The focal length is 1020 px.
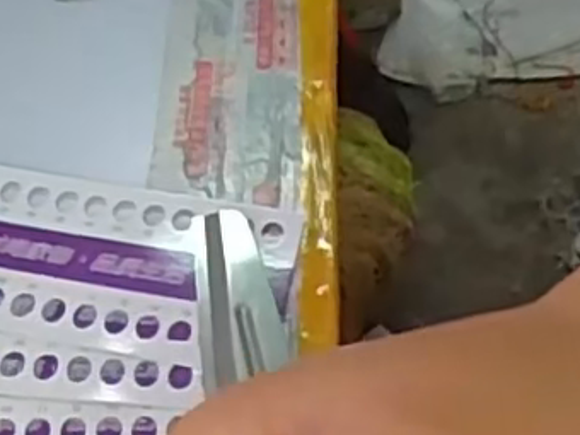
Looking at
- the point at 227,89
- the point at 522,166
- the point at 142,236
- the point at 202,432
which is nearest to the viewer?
the point at 202,432

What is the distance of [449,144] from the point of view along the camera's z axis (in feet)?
4.198

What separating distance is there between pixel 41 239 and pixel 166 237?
0.055 meters

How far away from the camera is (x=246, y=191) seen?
0.456 meters

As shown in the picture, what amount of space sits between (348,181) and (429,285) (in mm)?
312

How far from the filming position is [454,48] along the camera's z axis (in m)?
1.378

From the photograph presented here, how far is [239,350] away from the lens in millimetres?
413

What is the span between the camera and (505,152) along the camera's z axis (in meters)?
1.290

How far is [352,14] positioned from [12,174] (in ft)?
3.183

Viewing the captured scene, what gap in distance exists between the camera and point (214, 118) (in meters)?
0.489

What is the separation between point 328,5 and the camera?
0.547 metres

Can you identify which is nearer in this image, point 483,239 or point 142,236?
point 142,236

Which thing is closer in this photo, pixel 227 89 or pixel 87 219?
pixel 87 219

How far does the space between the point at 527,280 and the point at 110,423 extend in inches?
34.37

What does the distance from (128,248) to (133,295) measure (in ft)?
0.079

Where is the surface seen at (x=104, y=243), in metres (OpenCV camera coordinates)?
(-0.081, 0.011, 0.440)

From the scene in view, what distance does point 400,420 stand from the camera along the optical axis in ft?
0.536

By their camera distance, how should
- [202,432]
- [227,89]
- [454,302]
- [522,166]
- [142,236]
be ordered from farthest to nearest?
[522,166] → [454,302] → [227,89] → [142,236] → [202,432]

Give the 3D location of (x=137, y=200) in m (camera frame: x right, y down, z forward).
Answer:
(-0.069, -0.008, 0.455)

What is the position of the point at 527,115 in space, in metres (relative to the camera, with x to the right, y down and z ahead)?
(0.308, -0.133, 1.335)

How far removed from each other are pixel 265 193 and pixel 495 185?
0.847 m

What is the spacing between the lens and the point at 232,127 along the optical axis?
48.3 cm

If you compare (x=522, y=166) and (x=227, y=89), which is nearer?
(x=227, y=89)
